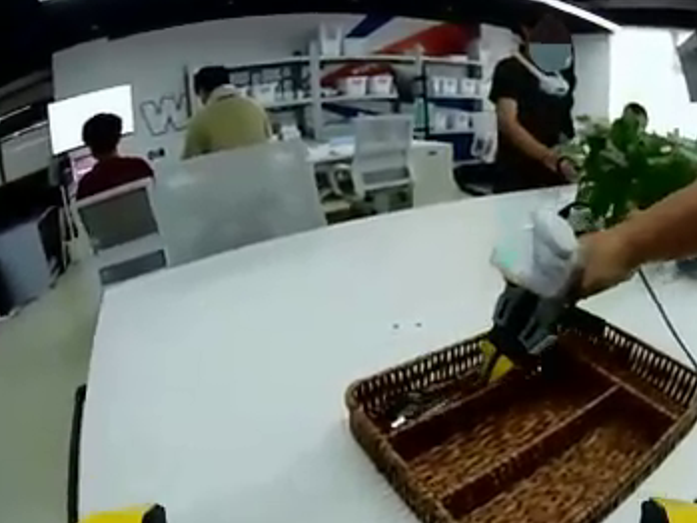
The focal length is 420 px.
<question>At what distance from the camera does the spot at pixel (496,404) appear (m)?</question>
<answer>Around 0.409 m</answer>
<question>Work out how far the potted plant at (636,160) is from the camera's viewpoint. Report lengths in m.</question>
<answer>Around 0.687 m</answer>
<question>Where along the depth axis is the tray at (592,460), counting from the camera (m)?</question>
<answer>Around 0.324 m</answer>
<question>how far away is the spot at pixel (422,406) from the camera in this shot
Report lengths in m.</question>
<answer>Around 0.427 m</answer>
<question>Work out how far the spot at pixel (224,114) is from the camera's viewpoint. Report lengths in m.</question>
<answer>Around 2.147 m</answer>
